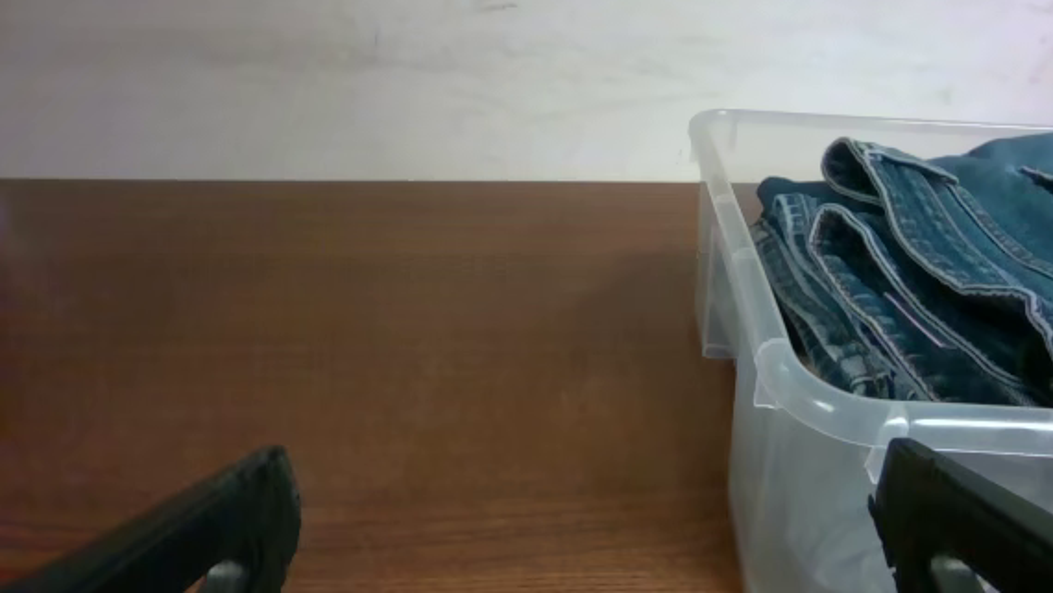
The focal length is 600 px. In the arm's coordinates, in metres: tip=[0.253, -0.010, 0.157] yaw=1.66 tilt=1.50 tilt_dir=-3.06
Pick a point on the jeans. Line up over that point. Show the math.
Jeans: at (994, 259)
Where the gripper would land: below the image
Offset right in the image ≈ 0.185 m
Offset up in the image ≈ 0.170 m
Image right, in the arm's axes = (cos(yaw), sin(yaw)) = (cos(1.66), sin(1.66)) = (-0.089, 0.996)
Image up, in the arm's axes = (-sin(yaw), cos(yaw)) = (-0.996, -0.089)
Move = offset right × image right + offset up × image up = 0.185 × (-0.089, 0.996) + 0.170 × (-0.996, -0.089) = (-0.186, 0.169) m
Goal = tip + move = (0.253, -0.010) + (-0.186, 0.169) = (0.067, 0.159) m
Length of the move = √((-0.186)² + 0.169²) = 0.251 m
Lined up already (within 0.02 m)? 0.251 ≥ 0.02, so no
